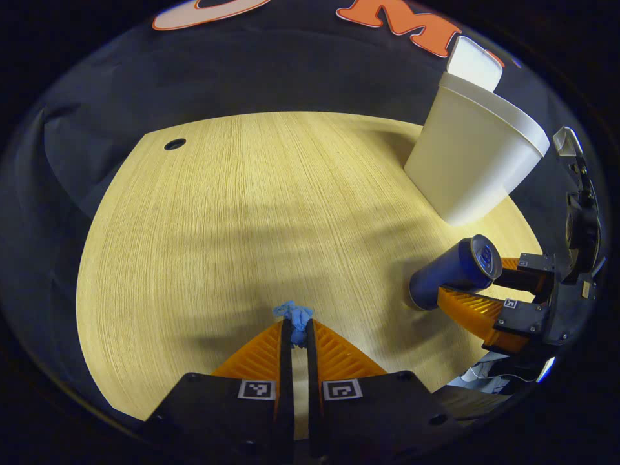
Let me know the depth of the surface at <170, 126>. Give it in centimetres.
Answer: 31.8 cm
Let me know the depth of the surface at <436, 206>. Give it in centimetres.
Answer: 26.3 cm
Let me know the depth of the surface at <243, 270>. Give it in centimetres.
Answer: 18.7 cm
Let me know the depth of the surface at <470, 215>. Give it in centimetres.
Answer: 22.6 cm
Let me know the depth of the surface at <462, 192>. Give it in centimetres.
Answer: 20.7 cm
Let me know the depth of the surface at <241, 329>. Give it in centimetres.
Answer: 15.6 cm
